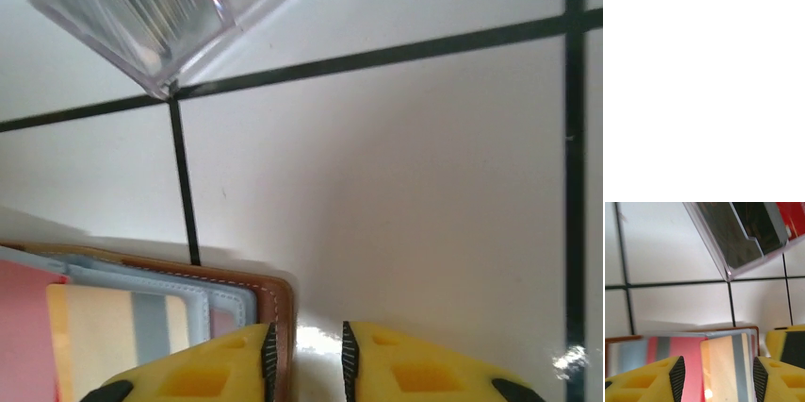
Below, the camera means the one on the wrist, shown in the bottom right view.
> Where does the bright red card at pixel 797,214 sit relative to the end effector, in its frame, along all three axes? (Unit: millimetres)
Right 74 millimeters / up 78 millimeters / forward 107 millimeters
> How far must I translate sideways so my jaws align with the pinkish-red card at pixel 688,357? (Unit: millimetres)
Left 26 millimeters
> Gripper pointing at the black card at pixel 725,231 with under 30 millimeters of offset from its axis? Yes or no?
No
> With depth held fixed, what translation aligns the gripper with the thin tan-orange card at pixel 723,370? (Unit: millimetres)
Right 5 millimeters / down 55 millimeters
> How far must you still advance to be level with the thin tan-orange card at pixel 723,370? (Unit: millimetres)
44 millimeters
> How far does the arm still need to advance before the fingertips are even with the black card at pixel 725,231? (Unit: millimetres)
99 millimeters
